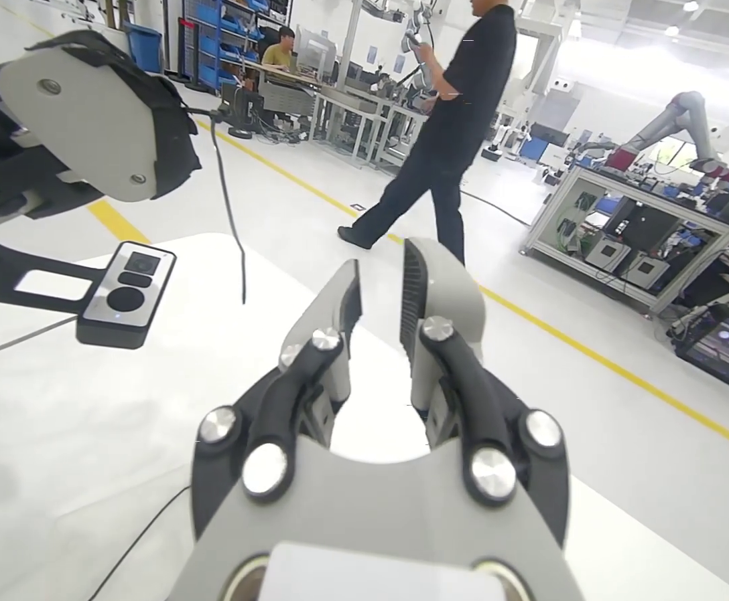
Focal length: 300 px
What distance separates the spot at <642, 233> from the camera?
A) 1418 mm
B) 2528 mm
B

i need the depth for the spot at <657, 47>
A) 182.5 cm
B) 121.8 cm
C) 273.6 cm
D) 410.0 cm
D

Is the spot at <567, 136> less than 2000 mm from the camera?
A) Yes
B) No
B

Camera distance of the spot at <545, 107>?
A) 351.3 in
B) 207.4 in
B

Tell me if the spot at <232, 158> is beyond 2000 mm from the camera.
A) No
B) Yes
B

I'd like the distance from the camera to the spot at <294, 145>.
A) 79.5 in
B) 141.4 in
B

